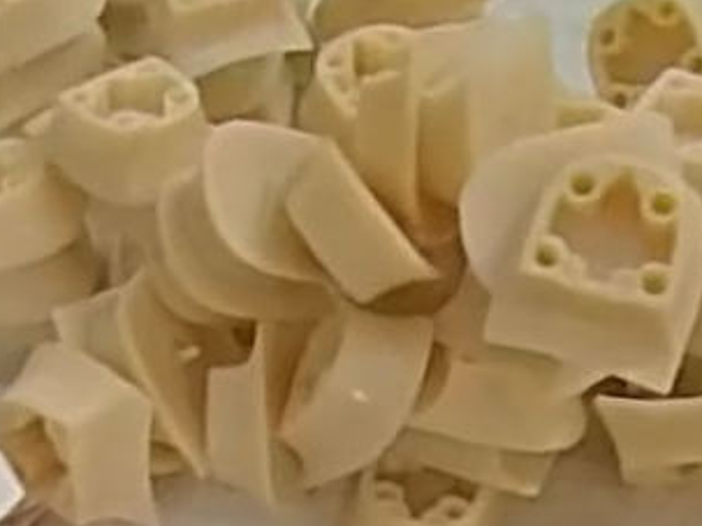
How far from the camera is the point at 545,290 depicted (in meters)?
0.310

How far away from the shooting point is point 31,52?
0.426m

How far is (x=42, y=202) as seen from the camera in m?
0.385

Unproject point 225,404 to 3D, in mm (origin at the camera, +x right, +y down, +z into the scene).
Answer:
(-29, 33, 354)

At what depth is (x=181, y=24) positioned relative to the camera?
16.33 inches

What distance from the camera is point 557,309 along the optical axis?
31.2cm

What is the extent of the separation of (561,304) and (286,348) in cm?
7.9

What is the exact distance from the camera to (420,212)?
13.61 inches

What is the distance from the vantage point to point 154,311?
0.360 meters

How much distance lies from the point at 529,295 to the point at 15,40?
182mm

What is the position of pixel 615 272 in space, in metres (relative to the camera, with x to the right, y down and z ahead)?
(0.051, 0.002, 0.306)

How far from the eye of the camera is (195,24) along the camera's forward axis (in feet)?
1.359

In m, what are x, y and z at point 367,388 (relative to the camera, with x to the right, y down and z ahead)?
(0.003, 0.027, 0.335)

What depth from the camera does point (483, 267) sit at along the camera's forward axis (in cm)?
32.7
